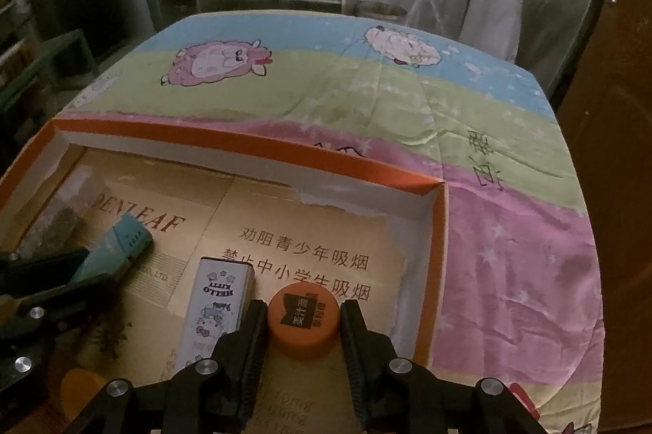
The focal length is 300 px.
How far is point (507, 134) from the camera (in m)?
0.20
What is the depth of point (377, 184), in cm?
14.4
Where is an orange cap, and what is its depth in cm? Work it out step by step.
Location: (302, 311)
Edges: (303, 281), (303, 358)
Apparent size = 358 - 281 = 77 px
True size ≈ 3.2 cm
Distance from the camera = focal length · true size / apparent size = 300 · 3.2 / 77 = 12.5 cm
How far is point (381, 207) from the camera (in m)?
0.15
